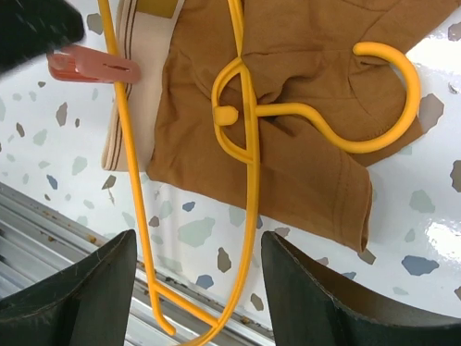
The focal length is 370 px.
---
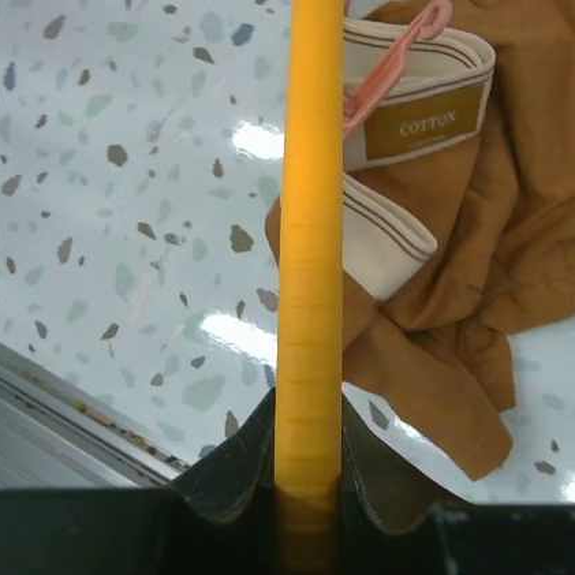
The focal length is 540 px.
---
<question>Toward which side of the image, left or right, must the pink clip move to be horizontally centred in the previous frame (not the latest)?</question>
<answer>right</answer>
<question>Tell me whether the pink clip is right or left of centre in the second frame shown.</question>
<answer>right</answer>
